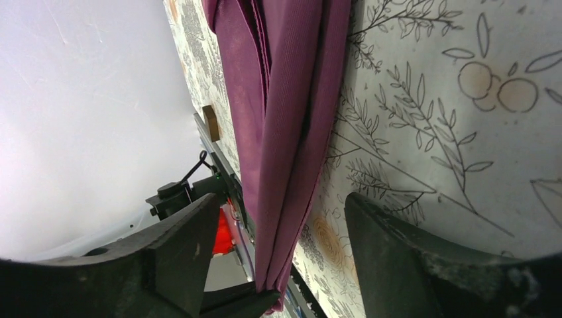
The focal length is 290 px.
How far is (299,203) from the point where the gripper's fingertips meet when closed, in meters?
0.013

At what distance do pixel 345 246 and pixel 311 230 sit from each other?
0.053 meters

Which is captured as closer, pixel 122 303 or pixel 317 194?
pixel 122 303

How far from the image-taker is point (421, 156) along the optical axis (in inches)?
3.86

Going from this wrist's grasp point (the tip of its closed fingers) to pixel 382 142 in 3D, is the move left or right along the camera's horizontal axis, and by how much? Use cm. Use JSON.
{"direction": "right", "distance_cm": 4.0}

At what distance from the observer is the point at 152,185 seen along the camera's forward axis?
2.721 feet

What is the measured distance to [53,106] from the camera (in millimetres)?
635

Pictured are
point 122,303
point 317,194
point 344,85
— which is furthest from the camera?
point 317,194

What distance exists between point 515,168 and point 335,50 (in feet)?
0.239

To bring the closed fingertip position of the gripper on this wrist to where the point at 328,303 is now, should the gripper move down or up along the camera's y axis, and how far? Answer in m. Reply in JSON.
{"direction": "down", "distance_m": 0.107}

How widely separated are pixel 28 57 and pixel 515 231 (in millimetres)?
804

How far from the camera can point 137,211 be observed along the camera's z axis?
498 millimetres

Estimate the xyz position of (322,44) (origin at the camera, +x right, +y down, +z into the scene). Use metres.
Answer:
(0.015, -0.047, 0.114)

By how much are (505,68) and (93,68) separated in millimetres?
768

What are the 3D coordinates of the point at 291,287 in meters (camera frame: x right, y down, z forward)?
(0.010, 0.162, 0.369)

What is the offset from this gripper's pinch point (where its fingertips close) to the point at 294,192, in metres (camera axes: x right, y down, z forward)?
(0.007, -0.002, 0.004)

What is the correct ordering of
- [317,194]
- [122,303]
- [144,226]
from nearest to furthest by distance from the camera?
[122,303] < [317,194] < [144,226]

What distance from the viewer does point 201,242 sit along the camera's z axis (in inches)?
4.45

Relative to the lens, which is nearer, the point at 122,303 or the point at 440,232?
the point at 122,303

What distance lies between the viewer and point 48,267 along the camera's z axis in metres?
0.044

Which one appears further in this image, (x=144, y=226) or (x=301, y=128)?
(x=144, y=226)

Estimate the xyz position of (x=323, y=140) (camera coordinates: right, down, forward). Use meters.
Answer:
(0.019, -0.010, 0.137)

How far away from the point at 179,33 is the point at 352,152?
504 millimetres

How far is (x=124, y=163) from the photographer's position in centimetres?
76.3

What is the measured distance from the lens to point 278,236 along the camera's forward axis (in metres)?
0.171

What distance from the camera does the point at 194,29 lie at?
0.381 metres
